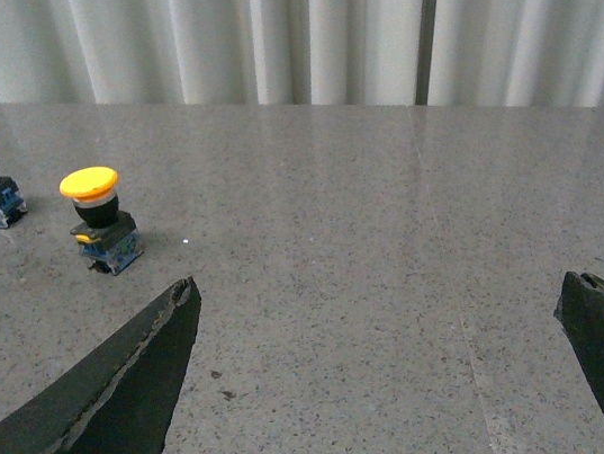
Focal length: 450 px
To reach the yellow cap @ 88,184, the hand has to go left.
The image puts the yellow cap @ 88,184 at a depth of 31.4 centimetres.
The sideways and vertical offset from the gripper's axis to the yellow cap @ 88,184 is 17.9 centimetres left and 8.4 centimetres down.
